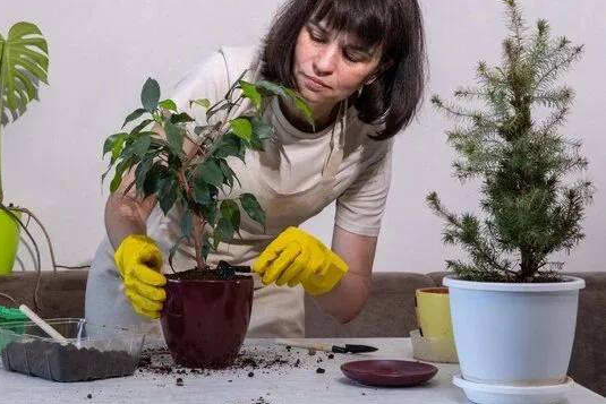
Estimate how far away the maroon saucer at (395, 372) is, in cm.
130.0
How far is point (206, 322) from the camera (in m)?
1.389
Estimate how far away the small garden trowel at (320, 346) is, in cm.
157.3
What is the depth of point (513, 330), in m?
1.176
